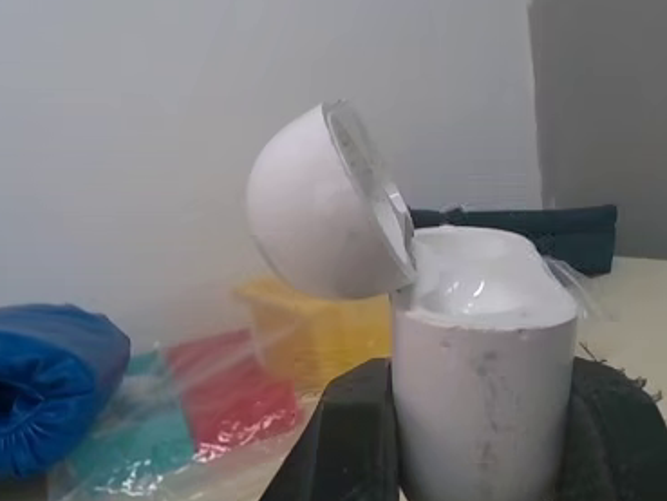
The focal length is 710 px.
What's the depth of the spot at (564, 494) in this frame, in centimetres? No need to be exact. 8 centimetres
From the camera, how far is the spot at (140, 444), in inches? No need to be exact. 18 inches
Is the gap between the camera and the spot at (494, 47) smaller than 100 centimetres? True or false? True
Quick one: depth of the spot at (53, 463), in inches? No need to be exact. 17 inches
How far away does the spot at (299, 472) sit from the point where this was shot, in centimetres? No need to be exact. 7 centimetres
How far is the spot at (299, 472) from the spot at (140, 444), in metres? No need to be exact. 0.41 metres
